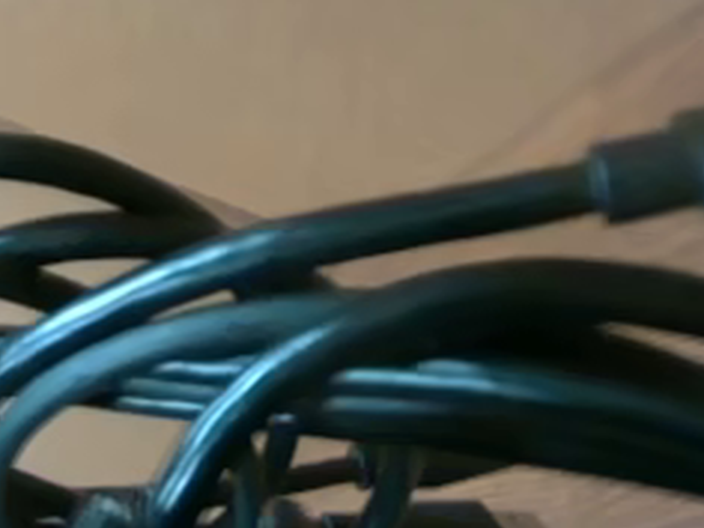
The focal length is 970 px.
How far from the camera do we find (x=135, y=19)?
76.5cm

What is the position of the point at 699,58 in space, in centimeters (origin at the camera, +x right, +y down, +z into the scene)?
(21.4, -13.0, 63.0)

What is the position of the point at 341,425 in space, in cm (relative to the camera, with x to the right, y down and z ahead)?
(-0.1, 1.5, 9.2)

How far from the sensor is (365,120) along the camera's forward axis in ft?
2.791

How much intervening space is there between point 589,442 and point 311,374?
2.5 cm

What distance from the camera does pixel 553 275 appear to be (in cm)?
9.1

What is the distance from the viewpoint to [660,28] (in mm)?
672

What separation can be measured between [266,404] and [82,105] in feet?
2.902

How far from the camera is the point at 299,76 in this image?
80.3cm

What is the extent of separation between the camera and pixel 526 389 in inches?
3.54

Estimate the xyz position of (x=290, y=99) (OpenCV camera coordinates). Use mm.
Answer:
(-55, -144, 842)

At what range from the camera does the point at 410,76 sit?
0.775m

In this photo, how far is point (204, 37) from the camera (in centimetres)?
77.7

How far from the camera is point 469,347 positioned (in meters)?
0.092
